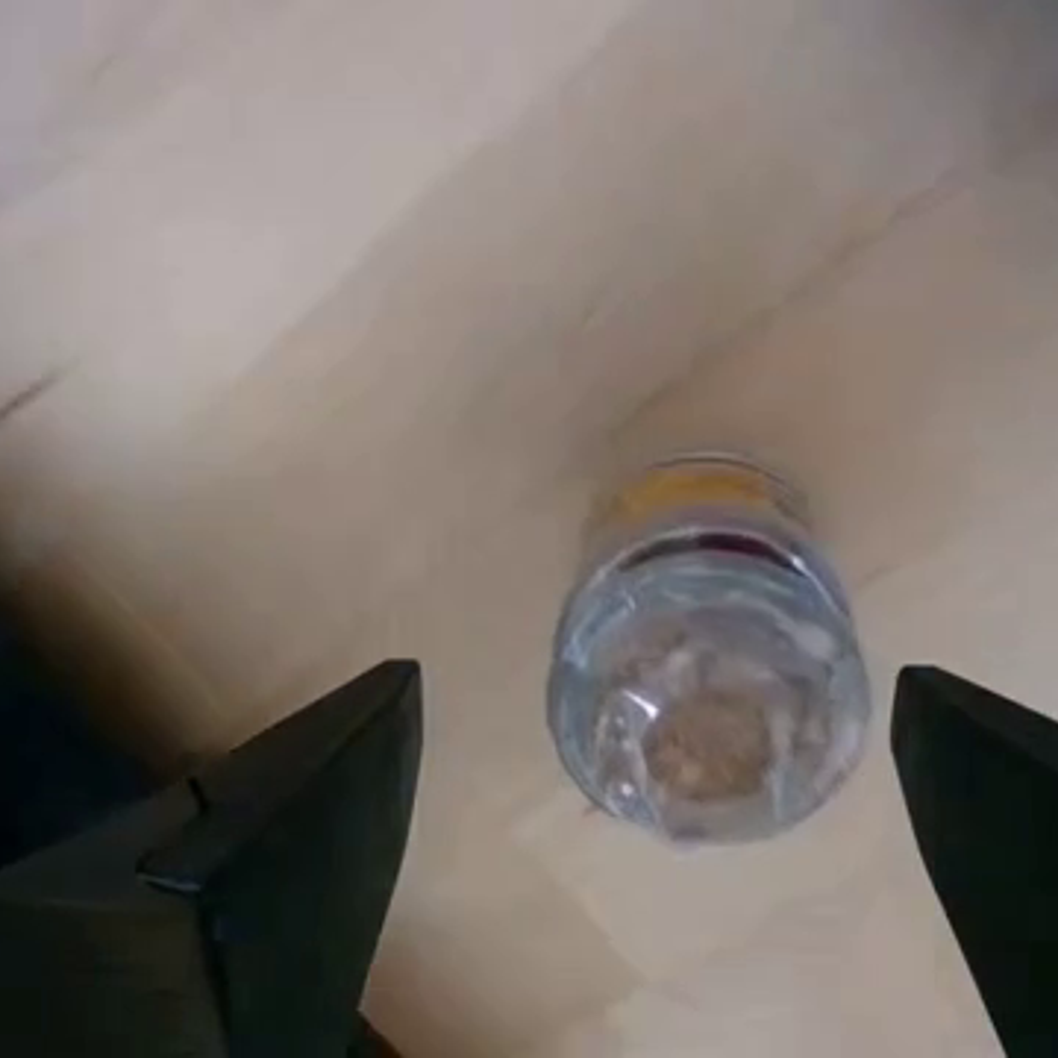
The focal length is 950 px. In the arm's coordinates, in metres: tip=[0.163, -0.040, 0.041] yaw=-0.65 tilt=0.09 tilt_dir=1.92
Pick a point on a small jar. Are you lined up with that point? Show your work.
Small jar: pixel (706, 692)
Going straight down, the gripper lands at: (655, 704)
Offset right in the image ~ 0.005 m
Offset up in the image ~ 0.003 m
Image right, in the arm's axes = (cos(yaw), sin(yaw)) = (cos(-0.65), sin(-0.65)) = (0.796, -0.605)
Image up, in the arm's axes = (-sin(yaw), cos(yaw)) = (0.605, 0.796)
Move = offset right * image right + offset up * image up = 0.005 * (0.796, -0.605) + 0.003 * (0.605, 0.796) = (0.006, -0.001) m
Target = tip + move = (0.163, -0.040) + (0.006, -0.001) = (0.169, -0.041) m
Length of the move = sqrt(0.006**2 + (-0.001)**2) = 0.006 m
Lined up (within 0.02 m)? 0.006 < 0.02, so yes
